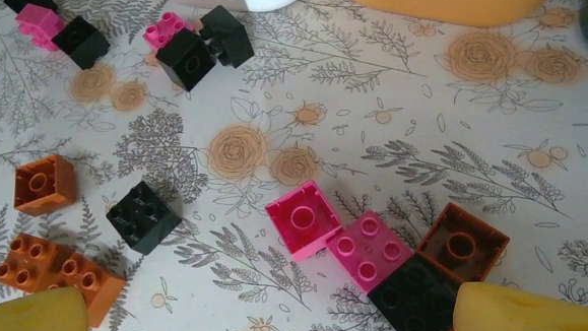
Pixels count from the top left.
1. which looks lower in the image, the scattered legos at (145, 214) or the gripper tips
The gripper tips
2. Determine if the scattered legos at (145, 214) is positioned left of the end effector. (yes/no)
Yes
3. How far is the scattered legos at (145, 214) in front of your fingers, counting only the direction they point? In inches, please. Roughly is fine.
About 5 in
